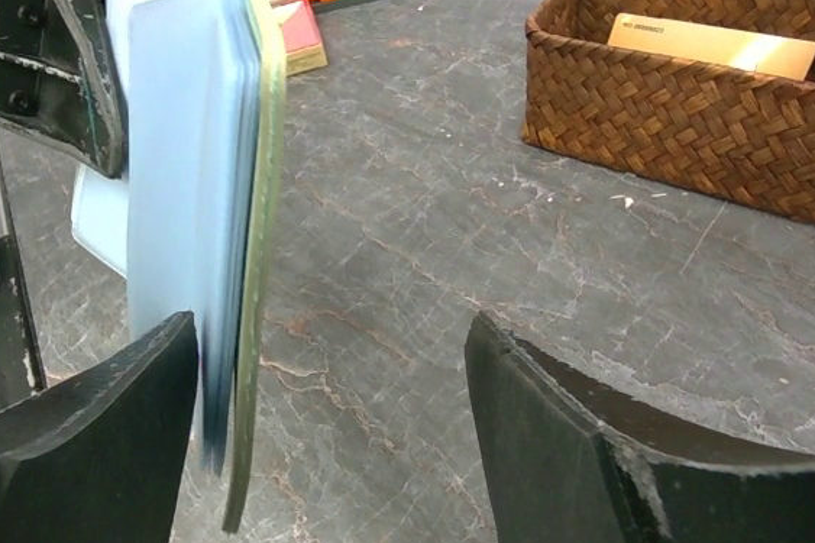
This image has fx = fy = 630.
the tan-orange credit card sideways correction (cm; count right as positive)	24
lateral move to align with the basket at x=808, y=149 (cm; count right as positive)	22
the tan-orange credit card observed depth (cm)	35
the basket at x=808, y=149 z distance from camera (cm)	29
